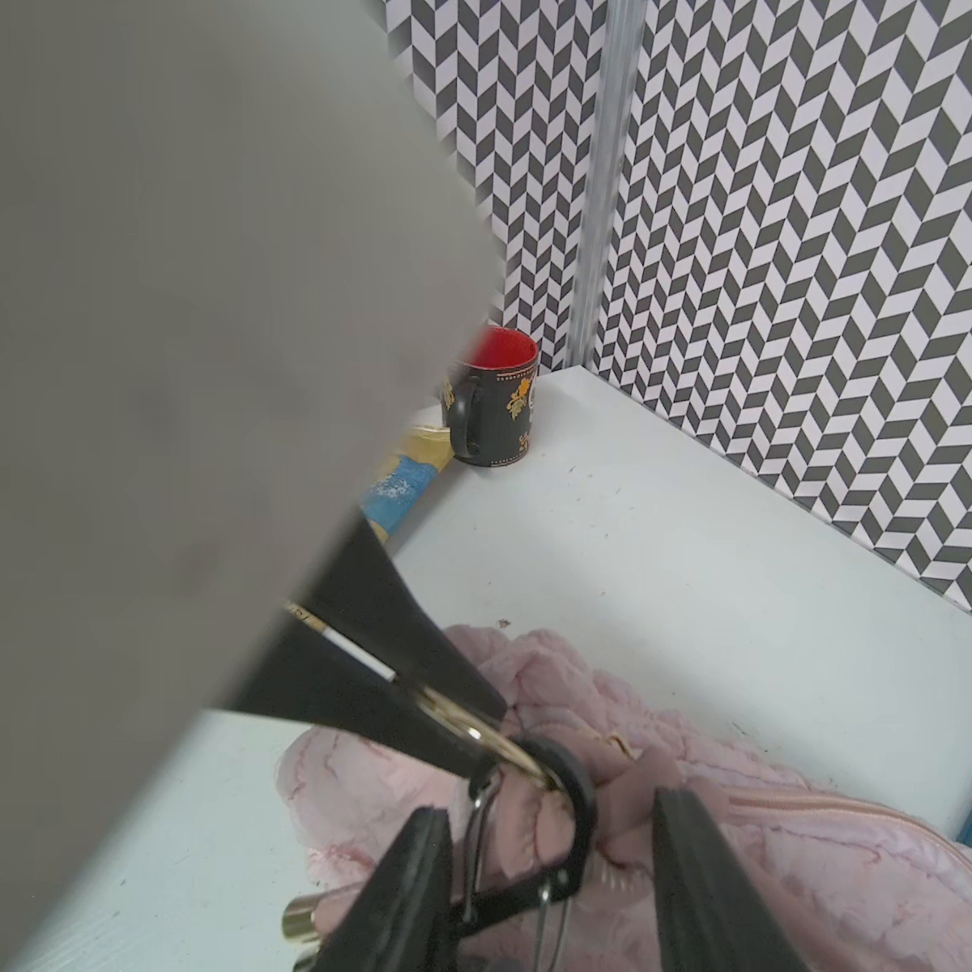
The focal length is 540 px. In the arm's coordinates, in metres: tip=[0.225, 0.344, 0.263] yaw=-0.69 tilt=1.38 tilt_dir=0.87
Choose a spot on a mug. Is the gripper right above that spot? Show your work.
Mug: at (489, 390)
Where the gripper would land: (512, 875)
Offset right in the picture ≈ -0.003 m
Offset up in the picture ≈ 0.424 m
Picture right, in the arm's axes = (cos(yaw), sin(yaw)) = (cos(-0.69), sin(-0.69)) = (0.771, -0.637)
Picture up, in the arm's axes = (-sin(yaw), cos(yaw)) = (0.637, 0.771)
Move = offset right · picture right + offset up · picture up = -0.003 · (0.771, -0.637) + 0.424 · (0.637, 0.771) = (0.268, 0.329) m
Goal = tip + move = (0.225, 0.344) + (0.268, 0.329) = (0.493, 0.673) m
Distance to move = √(0.268² + 0.329²) = 0.424 m
Lined up (within 0.02 m)? 0.424 ≥ 0.02, so no
